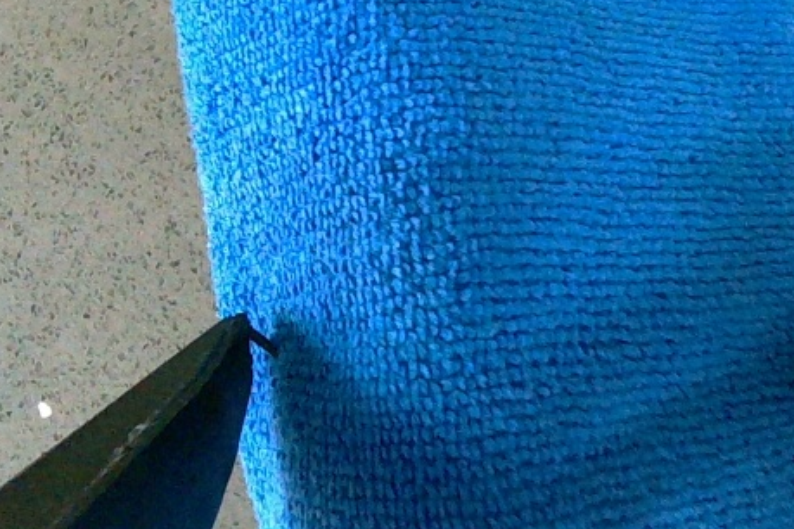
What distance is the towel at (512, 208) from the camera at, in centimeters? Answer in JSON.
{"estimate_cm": 9}
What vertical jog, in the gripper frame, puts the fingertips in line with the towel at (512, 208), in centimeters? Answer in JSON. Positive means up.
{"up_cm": 2}
